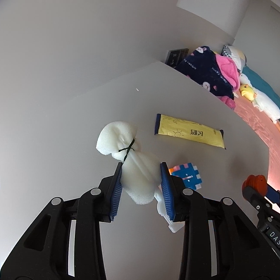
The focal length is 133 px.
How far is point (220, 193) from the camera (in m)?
0.193
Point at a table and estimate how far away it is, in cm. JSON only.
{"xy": [56, 118], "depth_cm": 21.5}
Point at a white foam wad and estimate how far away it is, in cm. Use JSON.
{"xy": [129, 159], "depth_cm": 10.5}
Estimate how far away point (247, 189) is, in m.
0.129
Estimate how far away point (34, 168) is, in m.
0.157
